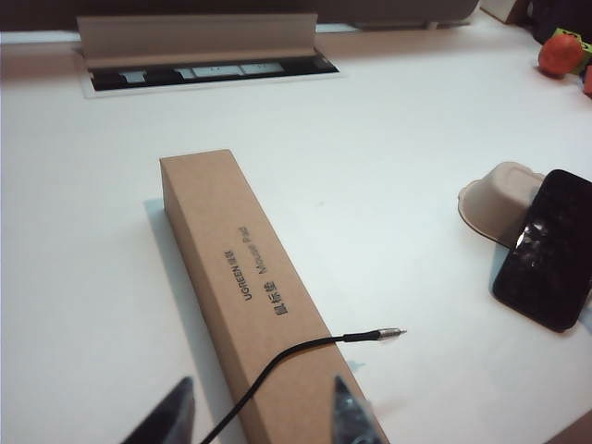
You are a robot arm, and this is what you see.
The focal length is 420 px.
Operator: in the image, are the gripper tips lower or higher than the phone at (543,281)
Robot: In the image, the gripper tips appear lower than the phone at (543,281).
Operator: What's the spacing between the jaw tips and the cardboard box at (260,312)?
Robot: 201mm in a straight line.
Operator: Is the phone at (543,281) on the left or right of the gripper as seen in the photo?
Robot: Confirmed: right.
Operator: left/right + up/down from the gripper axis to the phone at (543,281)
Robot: The alignment correction needed for the phone at (543,281) in the end effector's frame is 245mm to the right and 175mm down.
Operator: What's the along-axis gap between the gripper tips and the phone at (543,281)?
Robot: Approx. 277mm.
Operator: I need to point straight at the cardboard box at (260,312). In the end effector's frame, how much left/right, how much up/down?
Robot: The gripper should go 23mm to the left and 117mm down.
